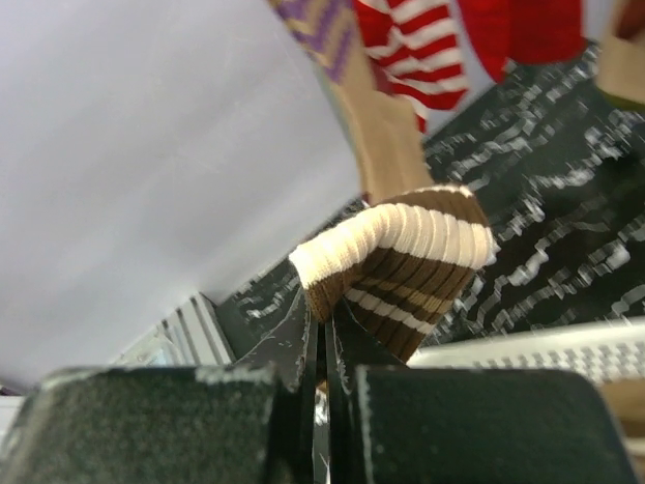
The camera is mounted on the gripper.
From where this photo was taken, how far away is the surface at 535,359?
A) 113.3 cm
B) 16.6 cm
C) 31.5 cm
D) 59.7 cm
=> C
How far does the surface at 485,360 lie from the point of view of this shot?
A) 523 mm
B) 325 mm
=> B
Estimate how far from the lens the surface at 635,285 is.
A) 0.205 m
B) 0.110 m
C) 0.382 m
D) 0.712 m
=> C
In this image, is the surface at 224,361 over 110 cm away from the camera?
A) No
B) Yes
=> A
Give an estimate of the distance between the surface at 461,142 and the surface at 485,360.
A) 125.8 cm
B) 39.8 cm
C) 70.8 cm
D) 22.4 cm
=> B
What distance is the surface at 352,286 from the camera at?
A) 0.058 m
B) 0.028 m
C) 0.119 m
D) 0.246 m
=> C
